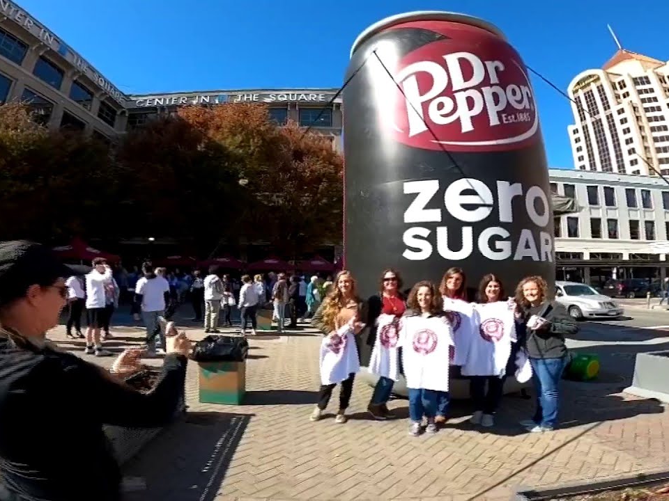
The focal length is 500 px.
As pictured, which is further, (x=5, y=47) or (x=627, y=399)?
(x=5, y=47)

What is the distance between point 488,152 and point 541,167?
1003 millimetres

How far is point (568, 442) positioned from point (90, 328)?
7982 millimetres

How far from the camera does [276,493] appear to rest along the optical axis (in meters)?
3.87

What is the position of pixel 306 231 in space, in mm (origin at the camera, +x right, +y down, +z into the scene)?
(-1598, -1086, 28164)

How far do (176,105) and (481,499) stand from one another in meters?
39.8

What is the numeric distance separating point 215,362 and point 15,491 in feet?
16.1

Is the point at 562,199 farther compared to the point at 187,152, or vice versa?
the point at 187,152

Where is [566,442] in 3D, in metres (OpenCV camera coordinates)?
(2.31, 1.93, 5.21)

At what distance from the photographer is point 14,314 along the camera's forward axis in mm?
1404

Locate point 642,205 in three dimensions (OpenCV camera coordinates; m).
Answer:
(29.41, -4.31, 50.22)

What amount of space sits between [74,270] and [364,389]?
6055 millimetres

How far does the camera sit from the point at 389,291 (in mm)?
5890

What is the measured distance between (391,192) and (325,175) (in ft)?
70.6

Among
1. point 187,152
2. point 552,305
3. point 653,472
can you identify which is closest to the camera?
point 653,472

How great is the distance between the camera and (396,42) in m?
6.85

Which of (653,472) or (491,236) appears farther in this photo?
(491,236)

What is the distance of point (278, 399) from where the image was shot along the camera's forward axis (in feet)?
21.8

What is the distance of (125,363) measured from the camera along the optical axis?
192cm

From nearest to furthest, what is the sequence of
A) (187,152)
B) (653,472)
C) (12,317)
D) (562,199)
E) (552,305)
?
(12,317) → (653,472) → (552,305) → (562,199) → (187,152)

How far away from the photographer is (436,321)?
542cm

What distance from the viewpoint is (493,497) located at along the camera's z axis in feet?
13.0

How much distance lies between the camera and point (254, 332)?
13.5 m
